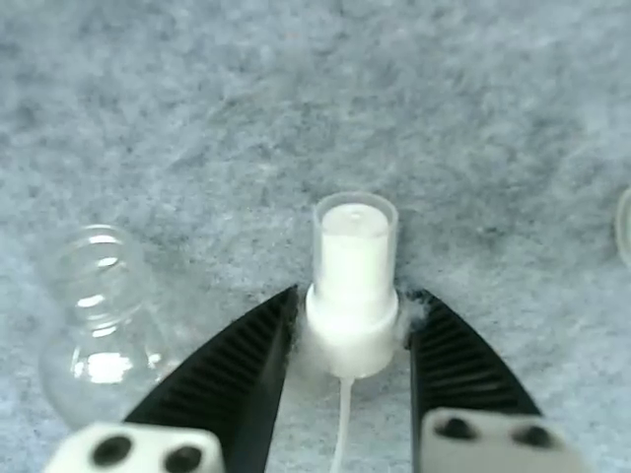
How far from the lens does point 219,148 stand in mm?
91

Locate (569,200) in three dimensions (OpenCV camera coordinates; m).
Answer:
(0.052, -0.007, 0.091)

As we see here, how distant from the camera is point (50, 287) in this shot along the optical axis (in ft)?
0.408

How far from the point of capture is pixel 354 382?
142 millimetres

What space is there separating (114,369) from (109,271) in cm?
4.9

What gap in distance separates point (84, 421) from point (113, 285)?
0.088m

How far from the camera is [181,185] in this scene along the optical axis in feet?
0.321

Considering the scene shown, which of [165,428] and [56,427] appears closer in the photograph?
[165,428]

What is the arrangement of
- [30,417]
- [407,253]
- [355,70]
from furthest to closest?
[30,417] > [407,253] > [355,70]

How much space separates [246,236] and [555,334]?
85mm

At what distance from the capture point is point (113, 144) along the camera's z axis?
0.304ft

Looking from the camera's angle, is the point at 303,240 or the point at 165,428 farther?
the point at 303,240

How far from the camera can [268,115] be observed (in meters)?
0.085

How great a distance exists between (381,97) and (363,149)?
0.43 inches

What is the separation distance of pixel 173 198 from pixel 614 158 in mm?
91

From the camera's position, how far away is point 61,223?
0.108 meters

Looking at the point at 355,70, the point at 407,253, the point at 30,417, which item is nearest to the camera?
the point at 355,70

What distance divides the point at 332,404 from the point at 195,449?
0.083 m

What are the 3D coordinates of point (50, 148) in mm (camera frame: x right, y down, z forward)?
(-56, -19, 95)

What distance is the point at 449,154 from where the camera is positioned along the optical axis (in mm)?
87

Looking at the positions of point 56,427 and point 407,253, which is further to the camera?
point 56,427

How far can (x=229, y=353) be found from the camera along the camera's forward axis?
103mm

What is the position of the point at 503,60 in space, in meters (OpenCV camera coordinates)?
(0.032, -0.030, 0.075)
